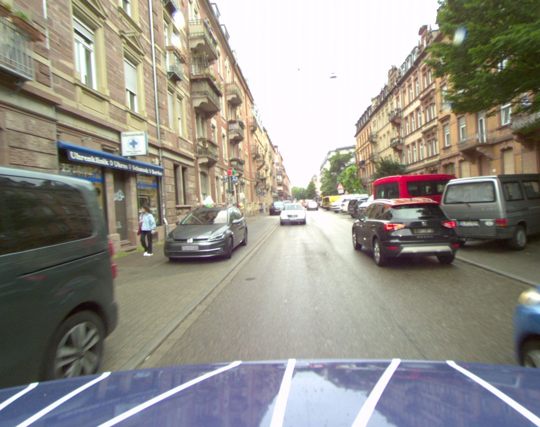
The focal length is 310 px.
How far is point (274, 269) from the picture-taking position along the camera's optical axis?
7.75 meters

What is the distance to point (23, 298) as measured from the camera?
7.34 ft

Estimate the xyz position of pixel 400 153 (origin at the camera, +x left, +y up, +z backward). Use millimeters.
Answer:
(-17935, 8197, -40479)

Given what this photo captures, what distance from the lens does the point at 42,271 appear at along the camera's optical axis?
249cm

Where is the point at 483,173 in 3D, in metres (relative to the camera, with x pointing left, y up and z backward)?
(-16.56, 3.12, -22.53)

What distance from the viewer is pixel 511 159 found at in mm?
19324

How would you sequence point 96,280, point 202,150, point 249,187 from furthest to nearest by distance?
point 249,187
point 202,150
point 96,280

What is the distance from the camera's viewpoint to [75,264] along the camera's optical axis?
110 inches

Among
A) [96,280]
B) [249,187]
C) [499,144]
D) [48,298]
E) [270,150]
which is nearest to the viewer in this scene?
[48,298]

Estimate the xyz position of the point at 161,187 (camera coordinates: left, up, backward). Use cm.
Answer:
(454, 113, -1352)

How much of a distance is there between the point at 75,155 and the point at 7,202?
7.00 metres

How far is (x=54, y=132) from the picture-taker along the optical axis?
26.2 feet

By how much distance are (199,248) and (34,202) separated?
18.5 ft

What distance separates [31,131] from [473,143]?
25002 mm

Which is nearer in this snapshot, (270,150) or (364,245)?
(364,245)

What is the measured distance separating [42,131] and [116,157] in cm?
305

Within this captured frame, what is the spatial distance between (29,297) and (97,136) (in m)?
8.62

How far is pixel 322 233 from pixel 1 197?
14.0 metres

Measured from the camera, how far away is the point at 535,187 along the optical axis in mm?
7895

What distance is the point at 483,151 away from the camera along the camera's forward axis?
2088 cm

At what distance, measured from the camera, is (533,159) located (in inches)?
671

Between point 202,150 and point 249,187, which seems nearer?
point 202,150

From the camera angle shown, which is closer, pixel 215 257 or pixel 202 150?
pixel 215 257
